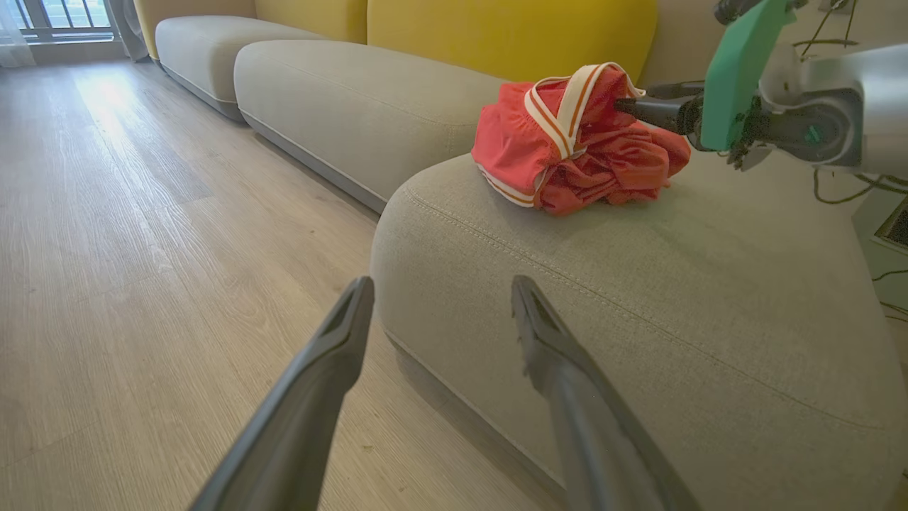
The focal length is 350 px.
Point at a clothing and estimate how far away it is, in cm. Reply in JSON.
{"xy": [575, 148], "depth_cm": 31.5}
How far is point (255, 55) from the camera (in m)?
1.17
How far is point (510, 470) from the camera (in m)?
0.49
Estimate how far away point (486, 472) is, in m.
0.48
